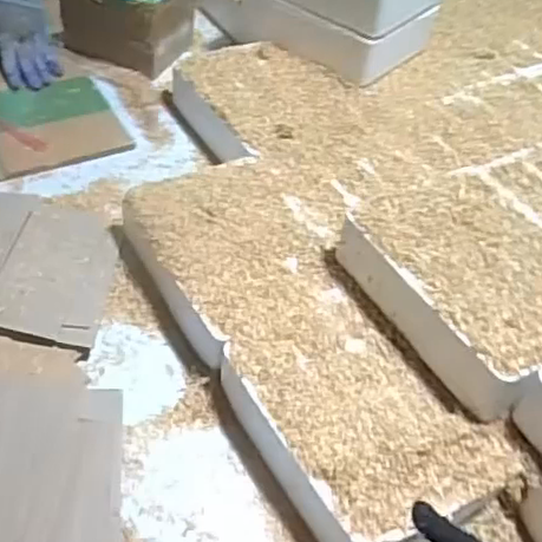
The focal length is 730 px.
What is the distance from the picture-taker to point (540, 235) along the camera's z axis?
759mm

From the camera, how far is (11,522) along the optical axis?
1.896 feet

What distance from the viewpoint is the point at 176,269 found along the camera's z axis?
76.6 cm

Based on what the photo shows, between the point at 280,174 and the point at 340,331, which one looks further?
the point at 280,174

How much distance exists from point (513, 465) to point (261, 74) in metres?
0.653

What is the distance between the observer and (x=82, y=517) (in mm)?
605

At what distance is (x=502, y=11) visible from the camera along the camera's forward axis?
4.276ft

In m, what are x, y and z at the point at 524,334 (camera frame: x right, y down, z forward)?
(0.226, 0.057, 0.656)

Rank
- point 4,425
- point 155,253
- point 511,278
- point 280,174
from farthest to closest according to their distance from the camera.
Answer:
point 280,174 → point 155,253 → point 511,278 → point 4,425

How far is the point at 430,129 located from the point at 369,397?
0.472 metres

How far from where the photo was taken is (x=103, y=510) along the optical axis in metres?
0.620

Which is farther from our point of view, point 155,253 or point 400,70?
point 400,70

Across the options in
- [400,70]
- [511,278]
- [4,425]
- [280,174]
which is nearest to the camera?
[4,425]

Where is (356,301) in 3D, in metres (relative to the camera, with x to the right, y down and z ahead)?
(0.089, 0.032, 0.766)

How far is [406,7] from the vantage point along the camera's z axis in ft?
3.330

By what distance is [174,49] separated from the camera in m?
1.200

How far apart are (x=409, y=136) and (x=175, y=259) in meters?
0.404

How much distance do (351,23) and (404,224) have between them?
0.416 metres

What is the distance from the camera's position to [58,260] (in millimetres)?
807

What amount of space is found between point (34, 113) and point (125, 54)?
19.3cm

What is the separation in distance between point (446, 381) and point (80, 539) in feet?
1.164

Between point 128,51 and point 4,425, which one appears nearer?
point 4,425

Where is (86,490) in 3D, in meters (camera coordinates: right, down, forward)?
(-0.157, 0.188, 0.618)
